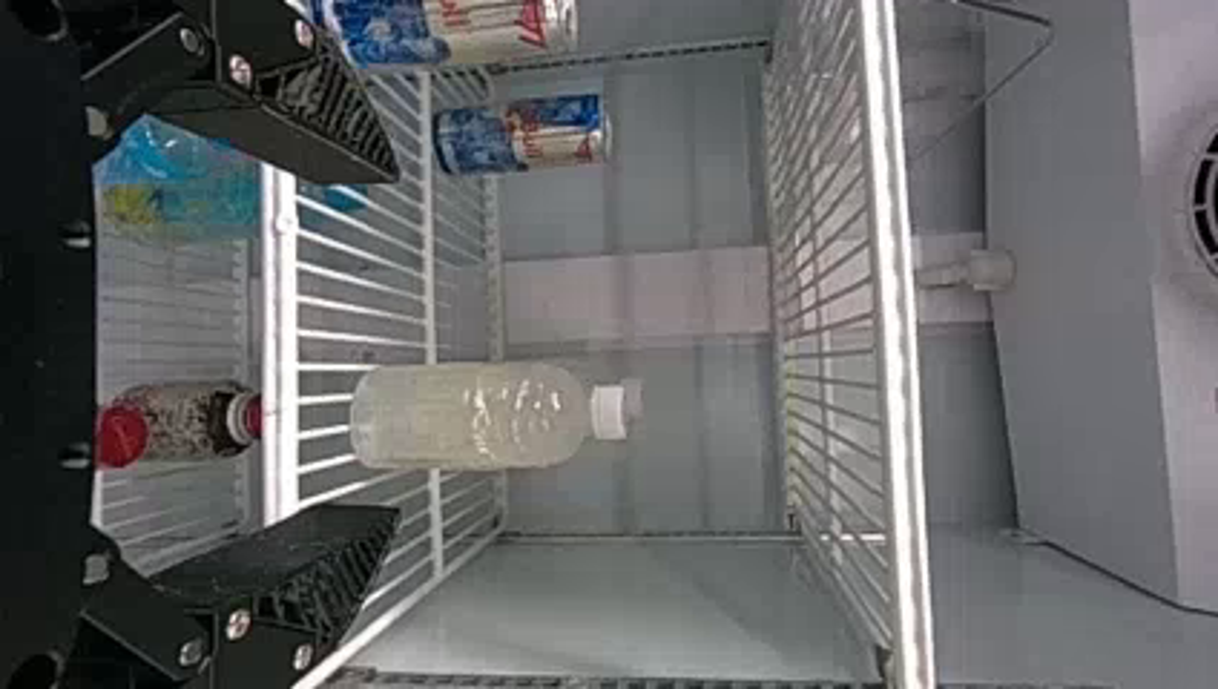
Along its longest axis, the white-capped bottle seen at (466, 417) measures 6.2 inches.
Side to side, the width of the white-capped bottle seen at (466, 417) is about 2.2 inches.
